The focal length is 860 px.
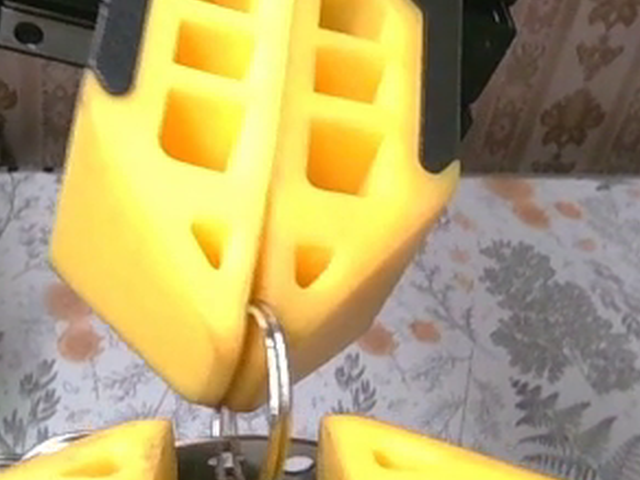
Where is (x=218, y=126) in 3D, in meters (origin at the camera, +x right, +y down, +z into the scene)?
(-0.013, -0.014, 0.107)

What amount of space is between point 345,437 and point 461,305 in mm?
583

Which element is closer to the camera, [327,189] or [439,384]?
[327,189]

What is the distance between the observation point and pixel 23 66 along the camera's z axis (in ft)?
2.285

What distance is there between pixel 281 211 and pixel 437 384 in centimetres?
51.0

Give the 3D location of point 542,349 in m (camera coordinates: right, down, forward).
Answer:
(0.157, 0.076, 0.642)

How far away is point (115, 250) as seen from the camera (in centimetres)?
10.4

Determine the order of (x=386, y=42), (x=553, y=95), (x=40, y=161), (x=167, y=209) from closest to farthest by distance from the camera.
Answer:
(x=167, y=209)
(x=386, y=42)
(x=40, y=161)
(x=553, y=95)

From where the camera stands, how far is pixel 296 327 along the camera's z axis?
0.331 feet

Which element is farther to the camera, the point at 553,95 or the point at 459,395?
the point at 553,95

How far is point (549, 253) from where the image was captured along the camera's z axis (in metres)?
0.727

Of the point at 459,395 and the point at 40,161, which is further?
the point at 40,161

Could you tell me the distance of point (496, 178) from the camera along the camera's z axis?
0.794 metres

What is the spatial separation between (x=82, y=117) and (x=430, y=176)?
0.045 metres

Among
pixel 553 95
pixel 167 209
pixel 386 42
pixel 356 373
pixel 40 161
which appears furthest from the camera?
pixel 553 95

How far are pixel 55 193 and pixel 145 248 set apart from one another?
600mm

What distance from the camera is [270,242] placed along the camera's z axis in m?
0.102

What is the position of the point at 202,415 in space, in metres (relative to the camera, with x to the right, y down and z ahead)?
(-0.073, 0.107, 0.541)

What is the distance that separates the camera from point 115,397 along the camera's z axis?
21.18 inches

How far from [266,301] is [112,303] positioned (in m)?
0.022

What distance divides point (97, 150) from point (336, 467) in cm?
4.5

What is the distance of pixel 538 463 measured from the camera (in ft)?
1.856

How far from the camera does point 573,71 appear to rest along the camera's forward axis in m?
0.827
